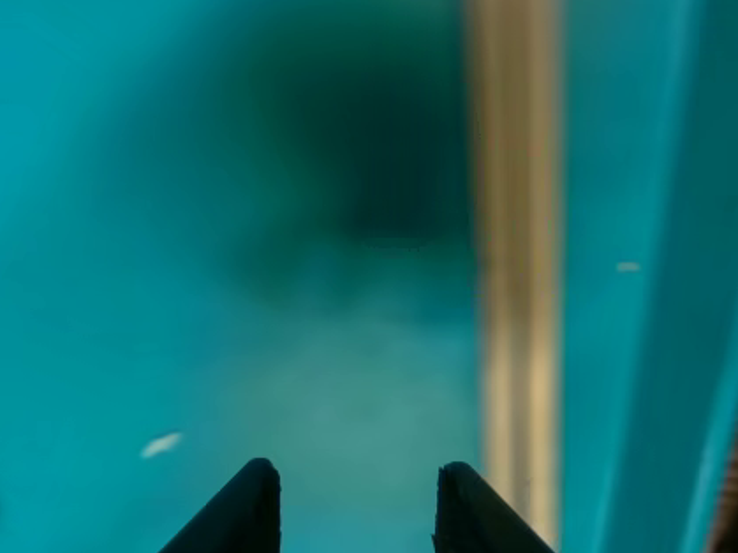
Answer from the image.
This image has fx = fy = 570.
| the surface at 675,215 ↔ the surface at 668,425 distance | 0.04 m |
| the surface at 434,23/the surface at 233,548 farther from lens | The surface at 434,23 |
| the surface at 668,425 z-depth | 0.12 m |
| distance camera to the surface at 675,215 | 0.11 m |
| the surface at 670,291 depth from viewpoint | 0.11 m |
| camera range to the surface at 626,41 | 0.10 m |
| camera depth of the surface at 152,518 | 0.14 m |
